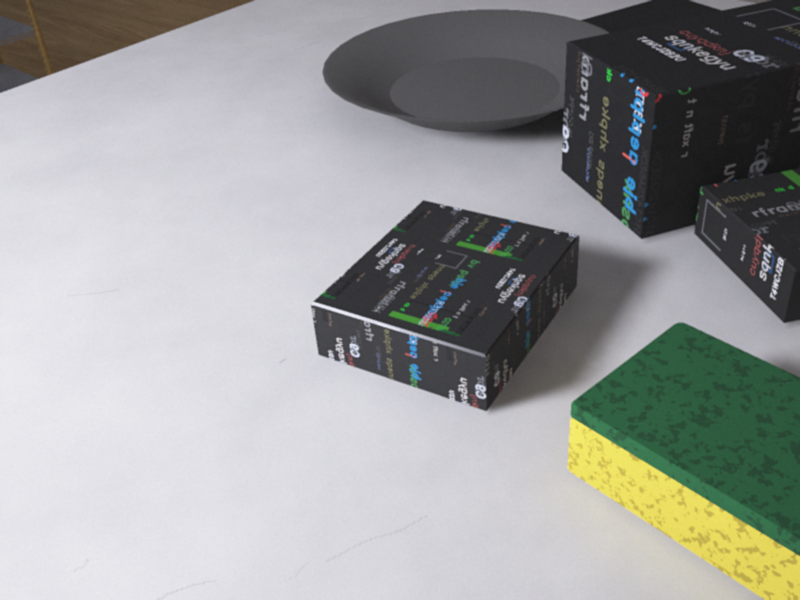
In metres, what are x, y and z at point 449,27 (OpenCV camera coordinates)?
(0.035, -0.193, 0.630)

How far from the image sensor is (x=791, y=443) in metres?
0.27

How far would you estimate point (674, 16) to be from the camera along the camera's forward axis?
0.67 m

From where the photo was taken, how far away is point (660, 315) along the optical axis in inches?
14.64

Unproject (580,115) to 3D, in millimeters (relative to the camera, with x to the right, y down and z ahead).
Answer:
(90, -92, 443)

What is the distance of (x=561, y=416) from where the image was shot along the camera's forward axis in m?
0.33

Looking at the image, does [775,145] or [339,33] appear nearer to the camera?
[775,145]

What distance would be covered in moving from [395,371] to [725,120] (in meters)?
0.19

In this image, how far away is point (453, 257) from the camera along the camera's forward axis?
36.9 cm

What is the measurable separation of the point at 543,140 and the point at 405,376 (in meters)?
0.23

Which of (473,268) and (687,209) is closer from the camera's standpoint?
(473,268)

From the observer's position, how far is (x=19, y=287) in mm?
424

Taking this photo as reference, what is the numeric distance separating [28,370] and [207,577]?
144 mm

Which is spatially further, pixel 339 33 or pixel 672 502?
pixel 339 33

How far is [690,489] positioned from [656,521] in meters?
0.02

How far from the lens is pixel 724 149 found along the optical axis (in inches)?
15.98

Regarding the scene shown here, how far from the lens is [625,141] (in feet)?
1.34
